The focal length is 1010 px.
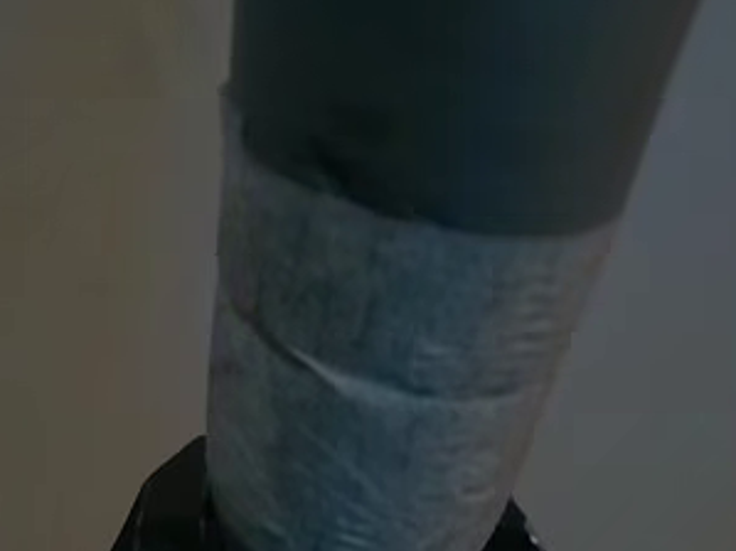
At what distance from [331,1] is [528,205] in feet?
0.05

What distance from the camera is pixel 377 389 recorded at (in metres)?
0.06

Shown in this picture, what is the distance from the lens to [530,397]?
0.07 metres

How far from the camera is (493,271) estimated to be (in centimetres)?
6.0

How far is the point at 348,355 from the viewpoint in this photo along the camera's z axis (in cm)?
6.1

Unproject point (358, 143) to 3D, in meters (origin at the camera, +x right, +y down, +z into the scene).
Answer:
(-0.001, -0.007, 0.057)

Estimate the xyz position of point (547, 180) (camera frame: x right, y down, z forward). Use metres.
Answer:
(0.010, -0.005, 0.059)

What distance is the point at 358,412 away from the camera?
0.06 m

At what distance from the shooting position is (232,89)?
0.06m

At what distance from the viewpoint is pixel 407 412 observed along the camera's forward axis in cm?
6.2

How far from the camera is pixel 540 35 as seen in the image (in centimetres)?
5.6

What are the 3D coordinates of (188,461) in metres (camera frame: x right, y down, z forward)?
(-0.015, 0.016, 0.084)

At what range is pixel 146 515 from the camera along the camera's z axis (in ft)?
0.26
